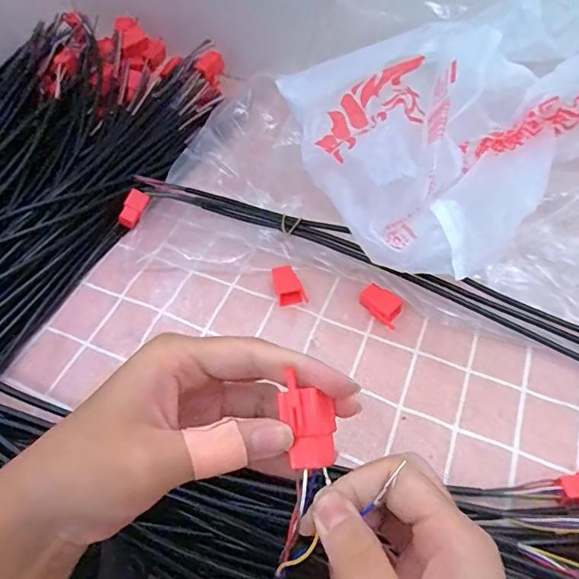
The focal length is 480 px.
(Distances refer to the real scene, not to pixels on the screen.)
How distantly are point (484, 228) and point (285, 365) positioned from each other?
20.8 centimetres

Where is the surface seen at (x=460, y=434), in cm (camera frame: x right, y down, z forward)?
(11.7, 9.9, 32.6)

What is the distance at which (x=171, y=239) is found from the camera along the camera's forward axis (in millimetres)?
425

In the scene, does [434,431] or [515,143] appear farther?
[515,143]

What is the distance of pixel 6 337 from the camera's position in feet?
1.183

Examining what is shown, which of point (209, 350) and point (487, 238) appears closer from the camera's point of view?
point (209, 350)

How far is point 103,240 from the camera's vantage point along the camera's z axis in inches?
16.58

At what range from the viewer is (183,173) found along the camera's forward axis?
475 mm

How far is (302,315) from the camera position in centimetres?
38.3

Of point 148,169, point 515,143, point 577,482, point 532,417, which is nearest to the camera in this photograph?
point 577,482

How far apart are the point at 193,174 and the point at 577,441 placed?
1.296ft

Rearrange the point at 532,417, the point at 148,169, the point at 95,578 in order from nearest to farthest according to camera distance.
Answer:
the point at 95,578
the point at 532,417
the point at 148,169

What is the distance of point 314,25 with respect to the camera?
900 mm

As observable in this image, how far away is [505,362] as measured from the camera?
1.178 feet

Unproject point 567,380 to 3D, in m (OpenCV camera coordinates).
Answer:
(0.204, 0.067, 0.350)

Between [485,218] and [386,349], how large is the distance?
119 mm

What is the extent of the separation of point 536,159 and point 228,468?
0.330m

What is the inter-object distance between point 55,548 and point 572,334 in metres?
0.359

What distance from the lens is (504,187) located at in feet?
1.142

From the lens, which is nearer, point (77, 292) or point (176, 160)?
point (77, 292)

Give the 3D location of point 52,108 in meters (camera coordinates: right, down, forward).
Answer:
(-0.231, -0.177, 0.466)

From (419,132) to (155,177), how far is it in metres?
0.248

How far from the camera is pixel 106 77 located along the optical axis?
1.590 feet
